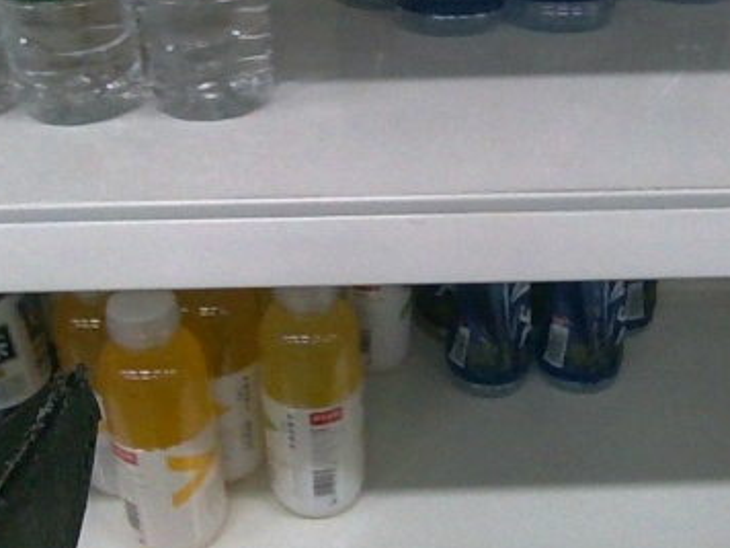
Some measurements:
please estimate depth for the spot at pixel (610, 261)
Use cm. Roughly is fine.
34 centimetres

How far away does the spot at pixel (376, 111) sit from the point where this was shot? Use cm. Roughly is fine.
41 centimetres

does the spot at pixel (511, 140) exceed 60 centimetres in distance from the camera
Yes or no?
no

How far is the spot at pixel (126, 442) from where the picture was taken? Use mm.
491 millimetres

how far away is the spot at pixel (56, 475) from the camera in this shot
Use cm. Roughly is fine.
9 centimetres

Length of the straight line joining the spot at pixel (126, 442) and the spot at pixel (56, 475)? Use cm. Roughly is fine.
42 centimetres

